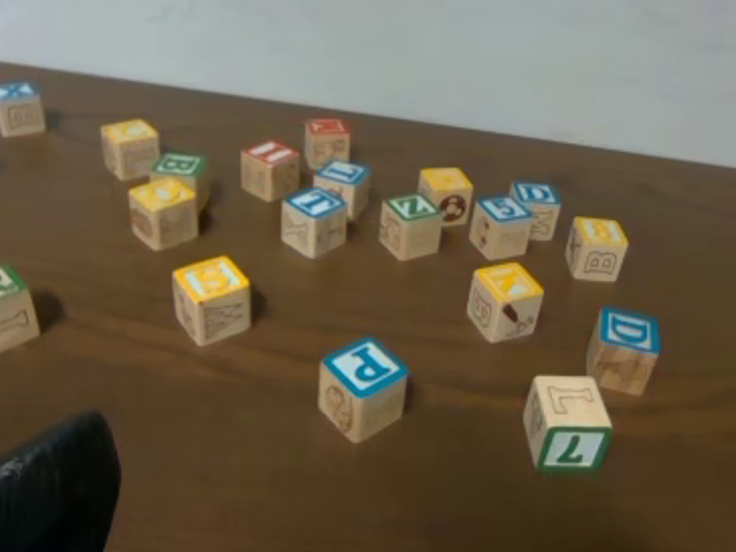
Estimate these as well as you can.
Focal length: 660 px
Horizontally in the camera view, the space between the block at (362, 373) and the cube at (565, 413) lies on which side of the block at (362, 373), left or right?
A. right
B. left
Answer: A
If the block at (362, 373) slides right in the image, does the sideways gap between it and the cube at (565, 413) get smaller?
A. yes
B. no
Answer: A
